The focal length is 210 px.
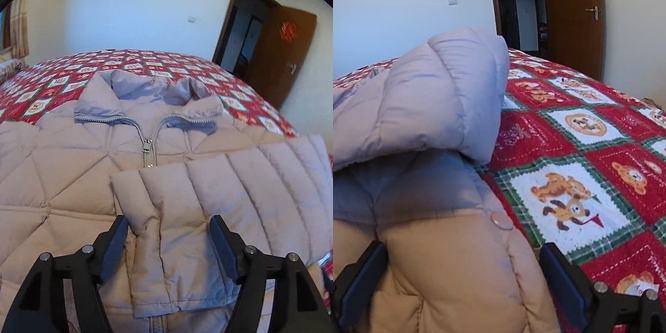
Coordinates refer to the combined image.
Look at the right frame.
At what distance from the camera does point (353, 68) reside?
60.98 inches

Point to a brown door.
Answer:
(571, 15)

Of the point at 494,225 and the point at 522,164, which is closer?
the point at 494,225

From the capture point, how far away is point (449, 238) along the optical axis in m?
0.091

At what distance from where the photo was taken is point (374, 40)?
150.6 centimetres

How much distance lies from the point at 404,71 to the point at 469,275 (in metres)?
0.126

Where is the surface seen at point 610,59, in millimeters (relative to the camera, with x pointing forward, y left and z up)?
(1704, -1190, 1103)

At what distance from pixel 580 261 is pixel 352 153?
0.460ft

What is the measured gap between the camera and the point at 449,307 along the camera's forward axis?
68mm

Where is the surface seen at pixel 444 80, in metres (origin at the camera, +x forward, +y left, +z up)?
(0.114, 0.031, 0.052)

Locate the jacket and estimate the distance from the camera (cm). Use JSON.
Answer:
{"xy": [454, 294], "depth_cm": 7.1}

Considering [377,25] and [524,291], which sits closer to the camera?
[524,291]

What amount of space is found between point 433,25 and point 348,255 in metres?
2.272

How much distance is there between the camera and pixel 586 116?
255 millimetres

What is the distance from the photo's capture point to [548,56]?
257.9 cm

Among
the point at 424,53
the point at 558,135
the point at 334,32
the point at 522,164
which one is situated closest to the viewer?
the point at 424,53

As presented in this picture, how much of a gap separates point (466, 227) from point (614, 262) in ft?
0.318

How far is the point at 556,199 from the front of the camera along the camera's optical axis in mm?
149

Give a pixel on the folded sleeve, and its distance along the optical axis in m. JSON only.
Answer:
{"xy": [407, 109], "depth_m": 0.094}

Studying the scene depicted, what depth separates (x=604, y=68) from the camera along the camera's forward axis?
72.37 inches
